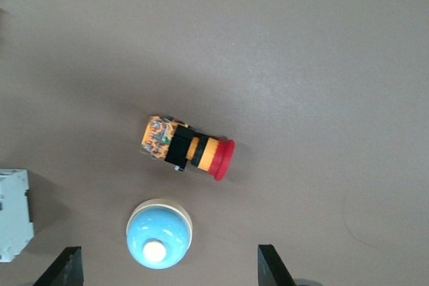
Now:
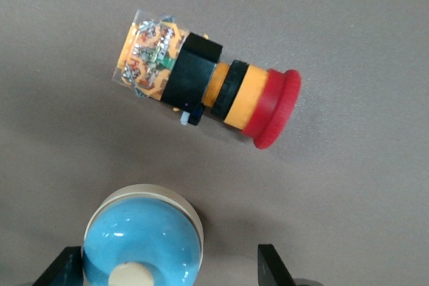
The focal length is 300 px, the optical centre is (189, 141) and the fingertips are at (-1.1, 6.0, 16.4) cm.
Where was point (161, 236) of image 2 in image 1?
[168, 227]
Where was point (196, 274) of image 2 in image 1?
[188, 245]
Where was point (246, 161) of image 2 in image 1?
[211, 186]
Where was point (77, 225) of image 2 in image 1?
[122, 222]
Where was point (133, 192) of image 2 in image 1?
[152, 204]
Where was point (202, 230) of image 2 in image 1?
[191, 222]
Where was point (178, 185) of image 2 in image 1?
[177, 199]
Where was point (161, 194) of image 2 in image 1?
[167, 204]
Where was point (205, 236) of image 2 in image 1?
[193, 225]
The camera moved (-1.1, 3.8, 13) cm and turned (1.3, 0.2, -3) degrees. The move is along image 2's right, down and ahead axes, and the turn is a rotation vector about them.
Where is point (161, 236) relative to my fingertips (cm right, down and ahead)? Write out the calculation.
Same point in image 1: (168, 227)
Lens distortion: small
Corrected for the turn = (168, 227) rotated by (-1.3, -0.2, 3) degrees = (162, 233)
Shift in y = 233 − 236 = -3 px, too small to triangulate
Depth by eye ≈ 13.5 cm
Right of the camera = (x − centre x) × depth / focal length = (161 − 189) × 13.5 / 300 = -1.3 cm
Down from the camera = (y − centre y) × depth / focal length = (236 − 141) × 13.5 / 300 = 4.3 cm
From the fingertips = (right, down, depth) − fingertips = (-1.3, 4.3, 13.5) − (-1.1, 6.0, 16.4) = (-0.2, -1.7, -2.9) cm
If I closed now, would that point be between the fingertips? no
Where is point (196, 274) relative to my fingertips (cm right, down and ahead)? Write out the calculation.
Same point in image 1: (188, 245)
Lens distortion: small
Corrected for the turn = (188, 245) rotated by (-1.3, -0.2, 3) degrees = (181, 252)
Shift in y = 252 − 274 = -22 px
Pixels from centre = 252 − 141 = 111 px
Depth = (focal length × move down − pixels from centre × move ahead) / shift = (300 × 3.8 − 111 × 13) / (-22) = (1140 − 1443) / (-22) = -303 / (-22) = 13.8 cm
Right of the camera = (x − centre x) × depth / focal length = (196 − 189) × 13.8 / 300 = 0.3 cm
Down from the camera = (y − centre y) × depth / focal length = (274 − 141) × 13.8 / 300 = 6.1 cm
From the fingertips = (right, down, depth) − fingertips = (0.3, 6.1, 13.8) − (-1.1, 6.0, 16.4) = (1.4, 0.1, -2.6) cm
If I closed now, would that point be between the fingertips? maybe
